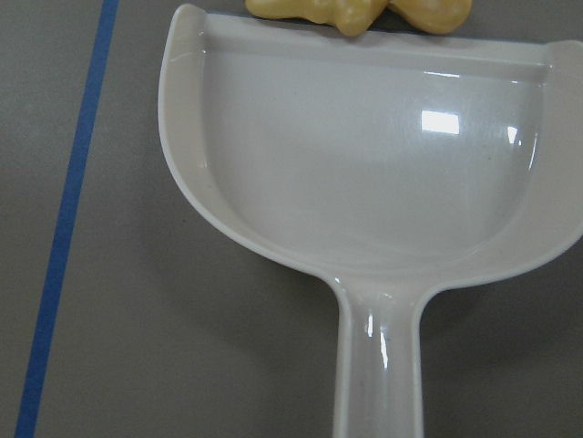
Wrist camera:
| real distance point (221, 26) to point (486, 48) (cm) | 16.5 |
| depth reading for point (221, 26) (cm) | 26.2 |
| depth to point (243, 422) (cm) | 21.7 |
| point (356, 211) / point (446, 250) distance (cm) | 5.4 |
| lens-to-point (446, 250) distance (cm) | 23.5 |
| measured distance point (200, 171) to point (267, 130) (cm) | 4.6 |
